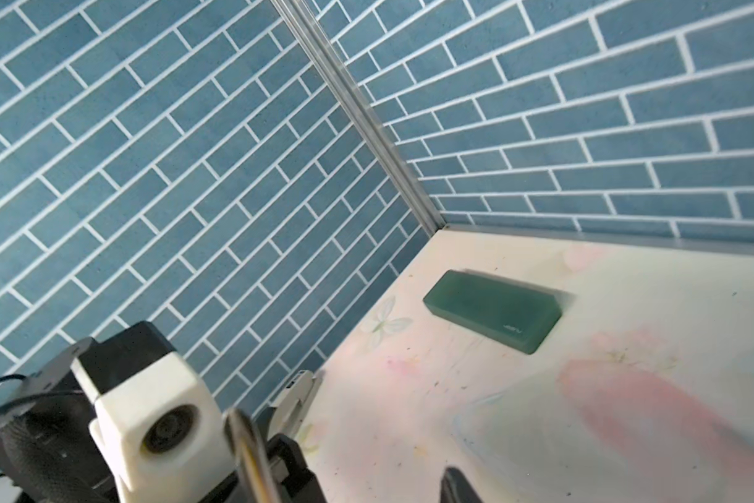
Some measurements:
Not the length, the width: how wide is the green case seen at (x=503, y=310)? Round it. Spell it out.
Eight centimetres
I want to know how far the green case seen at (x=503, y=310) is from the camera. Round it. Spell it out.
Fifty-four centimetres
